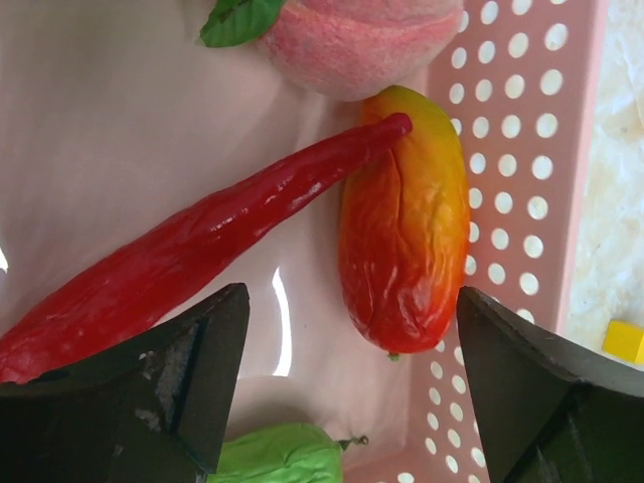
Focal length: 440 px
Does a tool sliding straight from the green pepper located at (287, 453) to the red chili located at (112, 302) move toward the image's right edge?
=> no
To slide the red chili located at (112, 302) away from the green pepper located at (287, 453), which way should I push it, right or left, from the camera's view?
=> left
